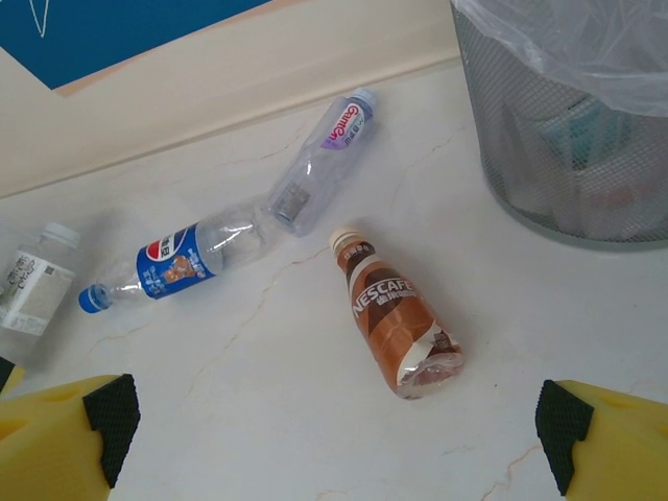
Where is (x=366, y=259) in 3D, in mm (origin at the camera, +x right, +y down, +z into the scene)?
(30, 7, 349)

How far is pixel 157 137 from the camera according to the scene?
62.8 centimetres

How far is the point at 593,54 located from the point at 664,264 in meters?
0.218

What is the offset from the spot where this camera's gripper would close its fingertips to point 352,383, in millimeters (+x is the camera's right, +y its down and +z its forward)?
(16, 78, 250)

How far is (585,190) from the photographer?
271 millimetres

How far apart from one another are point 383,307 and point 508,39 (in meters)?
0.186

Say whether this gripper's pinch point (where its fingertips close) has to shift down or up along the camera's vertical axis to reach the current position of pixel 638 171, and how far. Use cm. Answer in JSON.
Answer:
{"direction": "up", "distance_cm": 8.0}

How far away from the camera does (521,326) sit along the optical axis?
1.039 ft

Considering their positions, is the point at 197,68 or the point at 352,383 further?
the point at 197,68

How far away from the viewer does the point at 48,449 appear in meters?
0.067

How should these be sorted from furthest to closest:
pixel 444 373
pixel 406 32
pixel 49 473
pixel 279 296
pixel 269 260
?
pixel 406 32 > pixel 269 260 > pixel 279 296 > pixel 444 373 > pixel 49 473

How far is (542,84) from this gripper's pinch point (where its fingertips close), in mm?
203

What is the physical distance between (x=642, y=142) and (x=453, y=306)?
17.6cm

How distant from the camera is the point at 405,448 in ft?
1.001

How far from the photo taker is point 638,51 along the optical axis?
15.3cm

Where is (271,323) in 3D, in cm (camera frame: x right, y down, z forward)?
(-5.9, 7.1, 40.2)

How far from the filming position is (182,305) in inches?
17.90

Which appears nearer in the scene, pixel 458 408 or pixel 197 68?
pixel 458 408

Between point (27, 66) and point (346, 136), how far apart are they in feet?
1.437

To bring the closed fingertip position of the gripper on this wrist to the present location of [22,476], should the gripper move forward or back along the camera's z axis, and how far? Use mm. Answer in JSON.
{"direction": "back", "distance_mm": 32}

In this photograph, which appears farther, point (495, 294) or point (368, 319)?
point (495, 294)

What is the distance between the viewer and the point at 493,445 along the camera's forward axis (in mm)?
286

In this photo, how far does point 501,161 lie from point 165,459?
0.389 meters

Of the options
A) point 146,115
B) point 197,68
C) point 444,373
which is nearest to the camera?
point 444,373

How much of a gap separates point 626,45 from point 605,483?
0.155m

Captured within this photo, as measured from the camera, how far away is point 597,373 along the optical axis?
0.930ft

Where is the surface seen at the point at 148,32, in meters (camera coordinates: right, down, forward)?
(-0.218, -0.259, 0.484)
